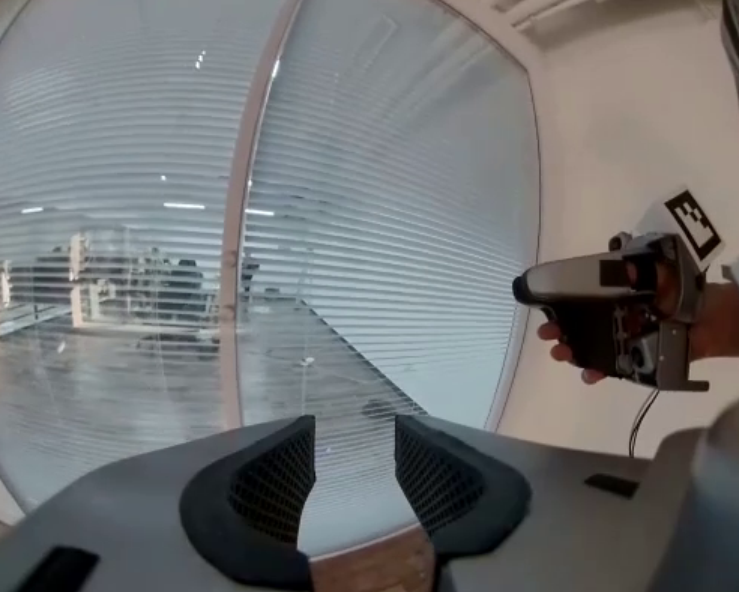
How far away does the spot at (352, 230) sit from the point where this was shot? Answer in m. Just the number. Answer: 0.540
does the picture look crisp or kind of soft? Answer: kind of soft
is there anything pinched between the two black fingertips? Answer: no, nothing
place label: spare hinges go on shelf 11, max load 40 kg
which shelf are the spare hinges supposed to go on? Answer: they go on shelf 11.
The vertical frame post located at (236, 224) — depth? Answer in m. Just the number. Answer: 0.404
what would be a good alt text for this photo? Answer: a wide-angle view past a gripper's two black fingertips toward a big striped glass wall, with a hand holding a grey device on the right.
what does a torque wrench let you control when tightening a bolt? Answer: how much turning force you apply
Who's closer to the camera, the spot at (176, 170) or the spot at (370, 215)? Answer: spot at (176, 170)
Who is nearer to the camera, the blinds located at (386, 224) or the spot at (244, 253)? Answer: spot at (244, 253)
